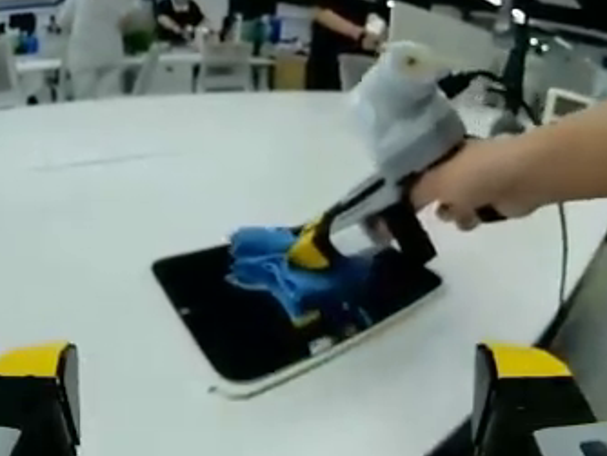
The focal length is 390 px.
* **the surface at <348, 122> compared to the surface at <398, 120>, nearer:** surface at <398, 120>
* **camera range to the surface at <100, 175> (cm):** 50.4
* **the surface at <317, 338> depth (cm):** 27.0
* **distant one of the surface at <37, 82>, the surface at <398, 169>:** surface at <37, 82>
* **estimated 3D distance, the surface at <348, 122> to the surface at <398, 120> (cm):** 82.1
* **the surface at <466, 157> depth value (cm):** 22.3
